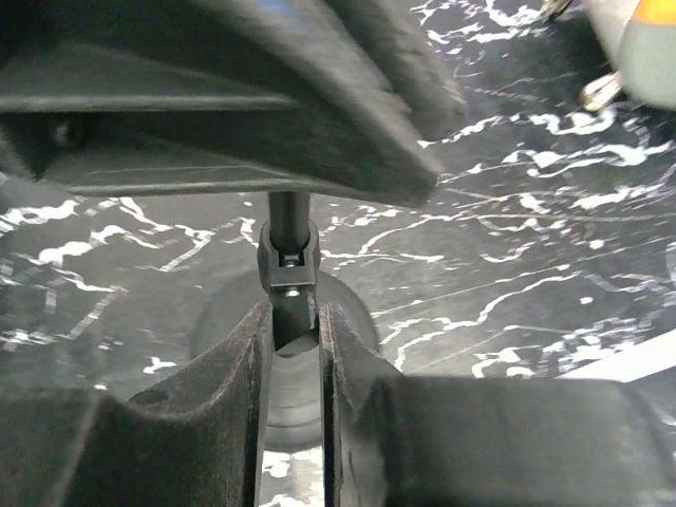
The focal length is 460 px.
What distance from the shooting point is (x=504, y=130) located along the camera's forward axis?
0.382 metres

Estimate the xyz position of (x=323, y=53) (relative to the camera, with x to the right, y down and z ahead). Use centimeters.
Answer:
(-0.2, -2.9, 6.6)

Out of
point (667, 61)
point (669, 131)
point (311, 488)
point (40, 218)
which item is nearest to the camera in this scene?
point (311, 488)

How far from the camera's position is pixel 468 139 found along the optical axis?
373mm

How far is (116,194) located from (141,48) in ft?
0.099

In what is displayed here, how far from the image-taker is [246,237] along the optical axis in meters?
0.312

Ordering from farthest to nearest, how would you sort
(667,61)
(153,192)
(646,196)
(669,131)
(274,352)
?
(669,131)
(646,196)
(667,61)
(274,352)
(153,192)

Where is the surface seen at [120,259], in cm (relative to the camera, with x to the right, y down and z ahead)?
(-14.3, 0.4, 29.4)

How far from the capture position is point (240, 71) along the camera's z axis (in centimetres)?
7.1

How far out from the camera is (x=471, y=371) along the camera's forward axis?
28.5cm

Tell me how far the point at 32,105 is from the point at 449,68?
399mm

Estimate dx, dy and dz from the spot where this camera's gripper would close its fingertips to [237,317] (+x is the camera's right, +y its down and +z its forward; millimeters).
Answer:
(-49, 21, 136)

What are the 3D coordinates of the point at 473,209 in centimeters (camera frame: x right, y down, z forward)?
(10.0, -3.2, 34.2)

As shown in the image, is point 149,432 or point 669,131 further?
point 669,131

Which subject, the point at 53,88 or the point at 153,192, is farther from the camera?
the point at 153,192

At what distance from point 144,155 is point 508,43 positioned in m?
0.435

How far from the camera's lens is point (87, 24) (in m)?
0.068

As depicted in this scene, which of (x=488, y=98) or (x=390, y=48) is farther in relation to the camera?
(x=488, y=98)

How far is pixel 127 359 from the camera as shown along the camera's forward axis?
265mm

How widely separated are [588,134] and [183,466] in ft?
1.397

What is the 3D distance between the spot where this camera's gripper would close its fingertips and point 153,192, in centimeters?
7.0

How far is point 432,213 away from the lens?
1.102ft

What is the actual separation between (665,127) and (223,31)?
457mm

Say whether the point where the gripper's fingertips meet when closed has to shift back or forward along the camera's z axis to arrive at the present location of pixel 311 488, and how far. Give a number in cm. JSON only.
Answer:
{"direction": "forward", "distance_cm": 9.7}

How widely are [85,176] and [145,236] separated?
0.761 feet

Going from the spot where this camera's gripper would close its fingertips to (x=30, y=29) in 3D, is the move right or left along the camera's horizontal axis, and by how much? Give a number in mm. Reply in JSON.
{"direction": "left", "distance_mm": 35}

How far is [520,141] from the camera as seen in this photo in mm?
378
